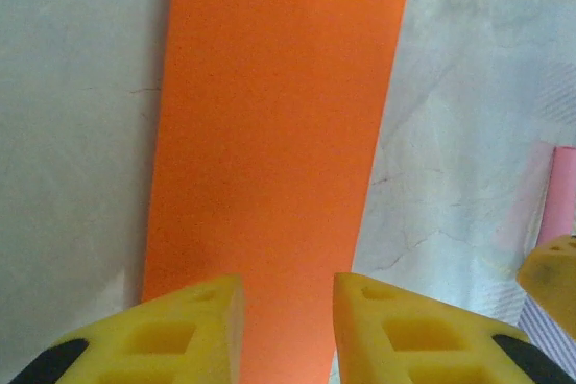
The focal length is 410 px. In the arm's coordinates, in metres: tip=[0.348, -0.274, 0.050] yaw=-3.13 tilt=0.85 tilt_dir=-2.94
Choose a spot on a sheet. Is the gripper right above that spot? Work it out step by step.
Sheet: at (274, 97)
Spot straight below the gripper: (209, 249)
Gap right in the picture ≈ 0.024 m
Gap up in the picture ≈ 0.038 m
Picture right, in the arm's axes = (cos(yaw), sin(yaw)) = (cos(-3.13), sin(-3.13)) = (-1.000, -0.012)
Picture up, in the arm's axes = (-sin(yaw), cos(yaw)) = (0.012, -1.000)
Move = gap right · picture right + gap up · picture up = 0.024 · (-1.000, -0.012) + 0.038 · (0.012, -1.000) = (-0.024, -0.038) m
Goal = tip + move = (0.348, -0.274) + (-0.024, -0.038) = (0.324, -0.312) m
Length of the move = √((-0.024)² + (-0.038)²) = 0.045 m
Lined up (within 0.02 m)? 0.045 ≥ 0.02, so no
